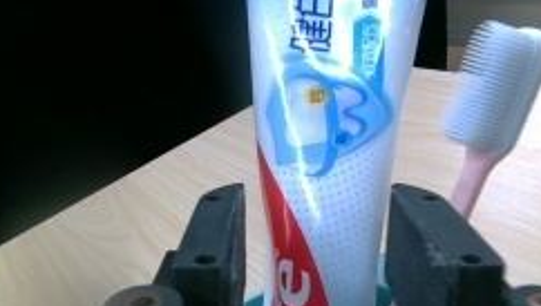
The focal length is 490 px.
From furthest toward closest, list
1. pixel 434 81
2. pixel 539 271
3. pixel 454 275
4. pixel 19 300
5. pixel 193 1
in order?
pixel 193 1 > pixel 434 81 > pixel 19 300 > pixel 539 271 > pixel 454 275

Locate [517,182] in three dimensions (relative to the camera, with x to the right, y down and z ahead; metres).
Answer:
(0.161, 0.019, 0.313)

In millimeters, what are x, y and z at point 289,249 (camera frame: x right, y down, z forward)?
(3, 17, 86)

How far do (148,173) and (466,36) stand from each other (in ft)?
4.58

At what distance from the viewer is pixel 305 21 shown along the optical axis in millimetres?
80

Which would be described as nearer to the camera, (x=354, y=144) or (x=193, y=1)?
(x=354, y=144)

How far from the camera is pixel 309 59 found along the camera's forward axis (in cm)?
8.1

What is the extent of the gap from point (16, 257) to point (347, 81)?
0.43 meters

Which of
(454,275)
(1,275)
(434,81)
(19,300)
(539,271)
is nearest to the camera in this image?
(454,275)

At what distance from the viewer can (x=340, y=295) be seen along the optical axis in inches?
3.29

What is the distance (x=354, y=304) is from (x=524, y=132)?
0.33 metres

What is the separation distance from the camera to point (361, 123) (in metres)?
0.08

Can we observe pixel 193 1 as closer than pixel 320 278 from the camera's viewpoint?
No

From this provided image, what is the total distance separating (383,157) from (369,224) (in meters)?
0.01

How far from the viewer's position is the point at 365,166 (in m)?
0.08

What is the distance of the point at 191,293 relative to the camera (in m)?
0.07

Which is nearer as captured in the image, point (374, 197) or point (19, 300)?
point (374, 197)

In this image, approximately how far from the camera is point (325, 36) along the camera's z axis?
0.263 ft

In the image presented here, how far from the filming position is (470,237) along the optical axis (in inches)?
3.12

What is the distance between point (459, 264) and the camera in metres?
0.07

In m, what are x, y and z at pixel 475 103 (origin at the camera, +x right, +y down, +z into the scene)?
(0.049, -0.012, 0.118)

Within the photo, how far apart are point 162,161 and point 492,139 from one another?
1.395 feet

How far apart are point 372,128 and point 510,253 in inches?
8.66
